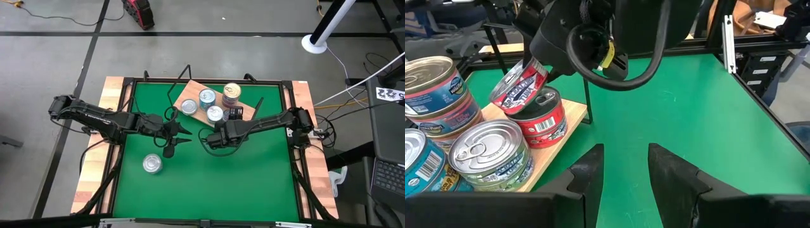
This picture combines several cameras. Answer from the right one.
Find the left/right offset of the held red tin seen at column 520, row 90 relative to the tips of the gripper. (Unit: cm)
left by 12.3 cm
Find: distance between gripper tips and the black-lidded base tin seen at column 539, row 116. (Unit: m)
0.204 m
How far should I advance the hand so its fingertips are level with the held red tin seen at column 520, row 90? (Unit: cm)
15.6 cm
